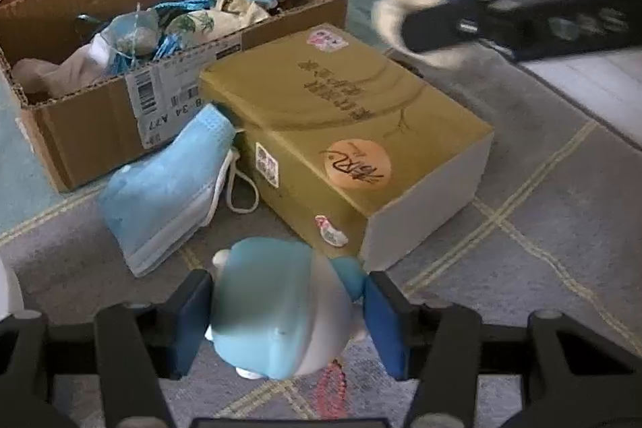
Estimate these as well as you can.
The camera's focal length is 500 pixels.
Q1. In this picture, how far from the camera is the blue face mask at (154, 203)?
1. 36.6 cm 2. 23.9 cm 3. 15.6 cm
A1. 2

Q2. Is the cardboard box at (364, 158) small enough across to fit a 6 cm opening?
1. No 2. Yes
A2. 1

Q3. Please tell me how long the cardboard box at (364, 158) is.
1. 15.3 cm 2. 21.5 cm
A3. 1

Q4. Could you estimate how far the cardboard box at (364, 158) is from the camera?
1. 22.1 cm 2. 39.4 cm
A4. 1

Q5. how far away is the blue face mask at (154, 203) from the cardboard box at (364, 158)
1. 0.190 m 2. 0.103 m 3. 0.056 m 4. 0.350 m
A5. 2

